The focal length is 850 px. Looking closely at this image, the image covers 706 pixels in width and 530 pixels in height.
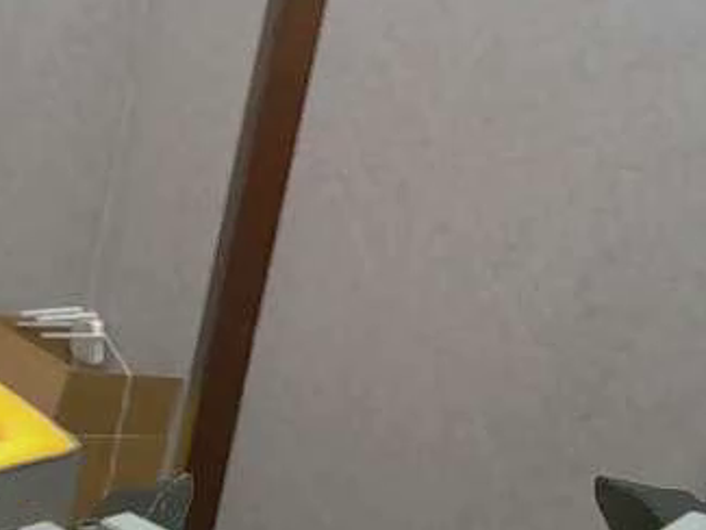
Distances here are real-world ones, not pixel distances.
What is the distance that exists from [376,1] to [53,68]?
0.956m

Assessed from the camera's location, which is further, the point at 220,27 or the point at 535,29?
the point at 220,27

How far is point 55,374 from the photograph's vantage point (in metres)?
1.956

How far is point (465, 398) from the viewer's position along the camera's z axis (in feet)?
4.936

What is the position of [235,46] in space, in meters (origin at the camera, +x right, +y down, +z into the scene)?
(-0.294, -0.551, 2.161)

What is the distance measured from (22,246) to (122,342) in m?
0.373

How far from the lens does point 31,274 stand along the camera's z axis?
231.7 centimetres

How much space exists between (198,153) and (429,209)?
81.6cm

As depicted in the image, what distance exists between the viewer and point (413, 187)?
1667mm

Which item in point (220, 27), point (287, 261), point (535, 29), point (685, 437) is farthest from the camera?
point (220, 27)

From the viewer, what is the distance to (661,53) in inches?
52.82

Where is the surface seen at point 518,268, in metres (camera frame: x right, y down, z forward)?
(0.287, 0.006, 1.468)

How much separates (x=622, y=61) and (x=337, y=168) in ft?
2.154

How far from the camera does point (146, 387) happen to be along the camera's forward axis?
201.5 centimetres

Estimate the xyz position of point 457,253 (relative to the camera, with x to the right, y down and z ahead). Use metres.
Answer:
(0.193, -0.022, 1.567)

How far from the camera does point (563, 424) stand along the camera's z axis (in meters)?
1.360

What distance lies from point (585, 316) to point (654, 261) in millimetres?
141

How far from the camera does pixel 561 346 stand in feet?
4.546

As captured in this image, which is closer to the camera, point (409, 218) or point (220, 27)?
point (409, 218)

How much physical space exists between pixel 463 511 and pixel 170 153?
4.291 ft

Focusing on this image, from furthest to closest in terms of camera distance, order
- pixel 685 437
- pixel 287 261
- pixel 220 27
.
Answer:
pixel 220 27, pixel 287 261, pixel 685 437

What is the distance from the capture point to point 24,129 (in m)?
2.245

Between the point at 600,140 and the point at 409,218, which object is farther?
the point at 409,218
